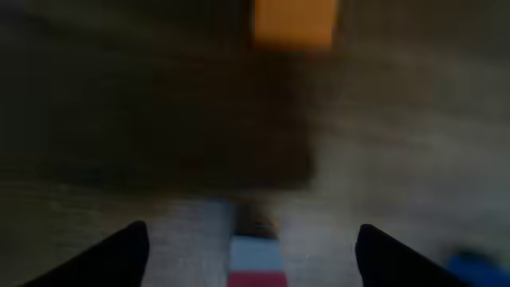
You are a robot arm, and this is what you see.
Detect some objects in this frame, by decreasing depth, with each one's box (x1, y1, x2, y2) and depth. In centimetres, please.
blue object: [449, 255, 510, 287]; 13.8 cm
orange block: [253, 0, 338, 50]; 9.0 cm

